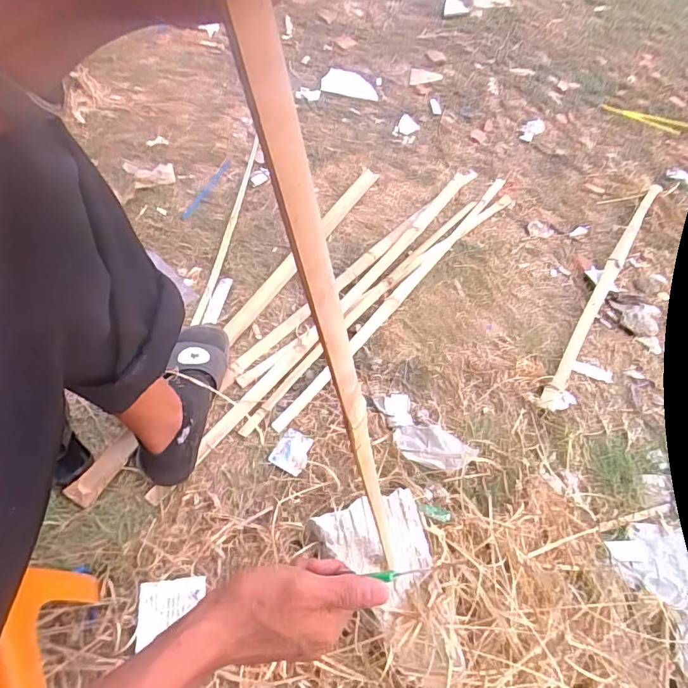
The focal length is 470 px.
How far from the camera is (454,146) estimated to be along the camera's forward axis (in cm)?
121.0

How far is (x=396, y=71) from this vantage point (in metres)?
1.383

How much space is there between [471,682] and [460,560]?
11.9cm

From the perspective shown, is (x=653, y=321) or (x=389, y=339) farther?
(x=653, y=321)

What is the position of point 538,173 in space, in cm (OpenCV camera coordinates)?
(48.6, -42.6, 117.0)

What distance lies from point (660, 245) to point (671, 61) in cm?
89.2

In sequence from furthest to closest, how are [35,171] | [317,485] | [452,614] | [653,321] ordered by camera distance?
[653,321] → [317,485] → [452,614] → [35,171]

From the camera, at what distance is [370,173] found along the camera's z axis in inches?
43.31

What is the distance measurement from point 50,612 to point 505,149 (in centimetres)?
131.1

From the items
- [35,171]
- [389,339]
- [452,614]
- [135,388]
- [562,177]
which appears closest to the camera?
[35,171]

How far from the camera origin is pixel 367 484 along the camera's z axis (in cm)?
36.2

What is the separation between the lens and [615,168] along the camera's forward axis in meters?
1.195

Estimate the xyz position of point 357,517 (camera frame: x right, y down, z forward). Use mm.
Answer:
(17, 213, 575)

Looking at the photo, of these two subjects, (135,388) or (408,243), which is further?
(408,243)

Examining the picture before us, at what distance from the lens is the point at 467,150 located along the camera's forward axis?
1.205 metres

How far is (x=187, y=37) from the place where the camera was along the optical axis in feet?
4.987

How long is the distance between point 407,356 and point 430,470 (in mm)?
213

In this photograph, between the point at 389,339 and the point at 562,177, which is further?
the point at 562,177

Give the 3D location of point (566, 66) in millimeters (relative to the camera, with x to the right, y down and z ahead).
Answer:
(679, -847, 1425)

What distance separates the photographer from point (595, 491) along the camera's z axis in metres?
0.691

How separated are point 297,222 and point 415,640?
480 mm

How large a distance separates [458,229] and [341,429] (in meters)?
0.554

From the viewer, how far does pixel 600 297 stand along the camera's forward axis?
927 mm
